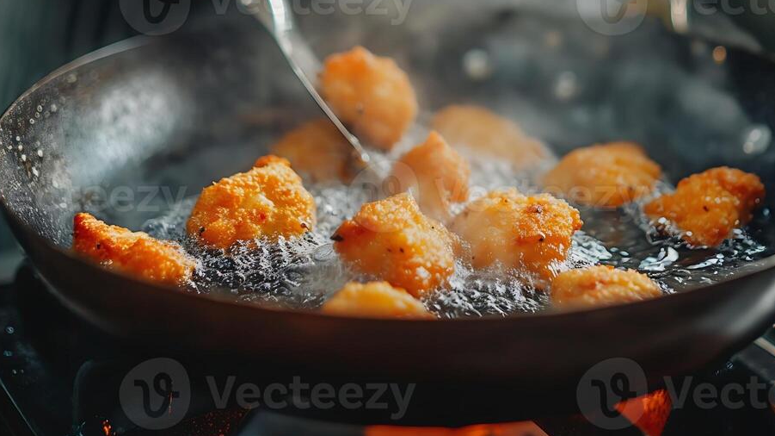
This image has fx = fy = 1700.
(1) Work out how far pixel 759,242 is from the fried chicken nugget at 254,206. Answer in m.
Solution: 0.172 metres
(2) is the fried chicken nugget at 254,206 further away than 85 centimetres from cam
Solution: no
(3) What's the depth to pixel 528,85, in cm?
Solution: 69.0 centimetres
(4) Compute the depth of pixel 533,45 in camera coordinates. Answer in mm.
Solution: 691 millimetres
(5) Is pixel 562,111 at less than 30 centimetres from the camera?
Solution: no
